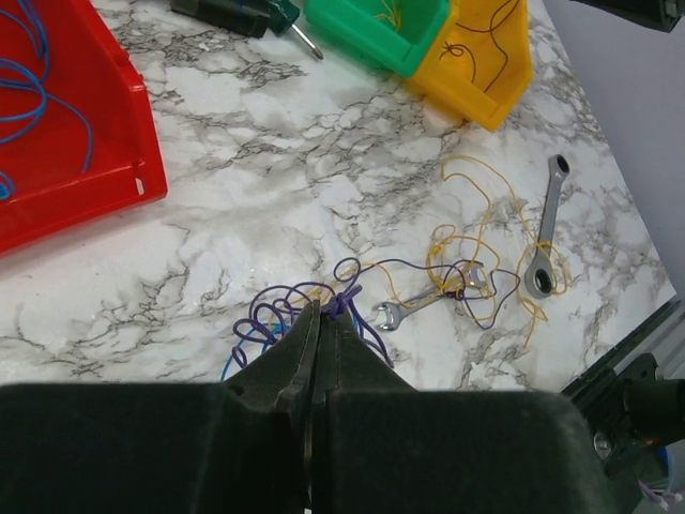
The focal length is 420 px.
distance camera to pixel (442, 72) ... 42cm.
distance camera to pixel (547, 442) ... 3cm.
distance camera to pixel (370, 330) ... 34cm.
